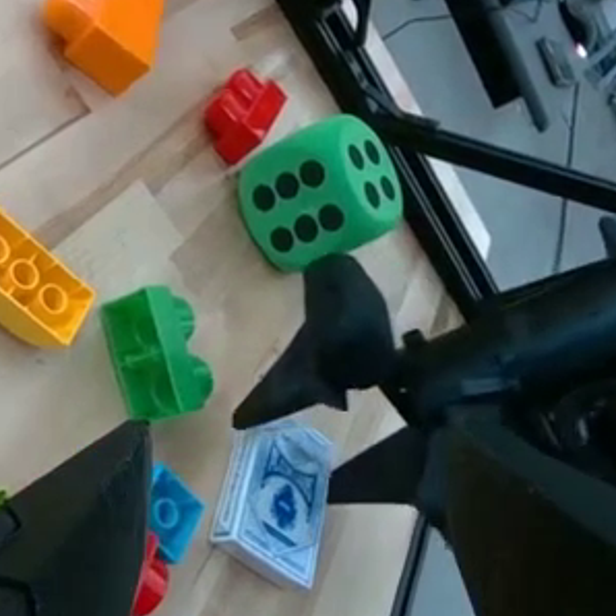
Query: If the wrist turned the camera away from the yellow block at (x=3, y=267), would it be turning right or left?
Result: right
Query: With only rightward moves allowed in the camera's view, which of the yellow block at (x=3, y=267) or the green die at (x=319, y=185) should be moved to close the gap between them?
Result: the yellow block
